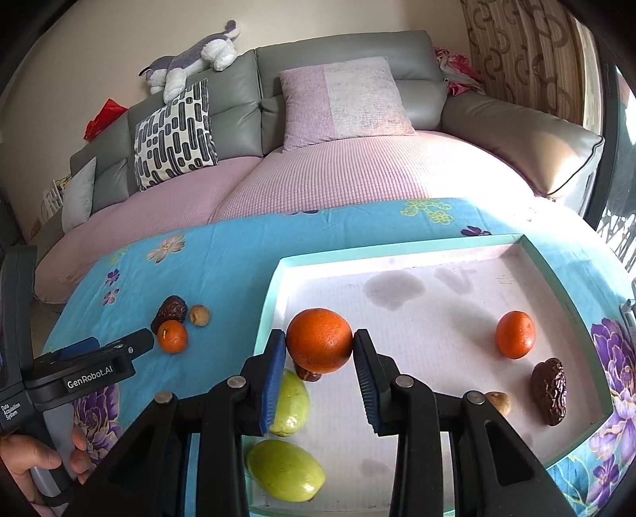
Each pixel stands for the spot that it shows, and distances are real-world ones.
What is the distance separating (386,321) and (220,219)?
41.1cm

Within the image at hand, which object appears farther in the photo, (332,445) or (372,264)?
(372,264)

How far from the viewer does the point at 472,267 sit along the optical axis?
230mm

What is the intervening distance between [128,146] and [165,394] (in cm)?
149.5

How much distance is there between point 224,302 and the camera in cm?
26.4

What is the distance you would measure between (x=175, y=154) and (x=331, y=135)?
562 millimetres

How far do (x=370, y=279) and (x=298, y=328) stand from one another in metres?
0.150

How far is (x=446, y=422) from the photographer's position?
0.204 feet

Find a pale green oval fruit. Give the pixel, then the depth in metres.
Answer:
[290,403], 0.139 metres

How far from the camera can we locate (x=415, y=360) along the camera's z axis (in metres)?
0.175

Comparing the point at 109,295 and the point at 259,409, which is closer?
the point at 259,409

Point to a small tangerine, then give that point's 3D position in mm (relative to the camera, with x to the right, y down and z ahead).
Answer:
(515, 333), at (153, 46, 137)

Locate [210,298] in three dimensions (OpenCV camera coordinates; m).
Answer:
(-0.127, 0.029, 0.272)

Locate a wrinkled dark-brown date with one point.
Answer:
(308, 374)

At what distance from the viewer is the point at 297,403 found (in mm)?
142

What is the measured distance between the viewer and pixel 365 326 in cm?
20.8

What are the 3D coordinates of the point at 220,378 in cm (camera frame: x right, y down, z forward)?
(-8.7, 9.5, 19.4)

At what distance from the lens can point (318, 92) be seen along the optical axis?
611 mm

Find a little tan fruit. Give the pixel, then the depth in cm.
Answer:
[498,401], 11.2 cm

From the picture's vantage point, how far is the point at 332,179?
1.455 ft

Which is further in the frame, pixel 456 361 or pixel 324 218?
pixel 324 218
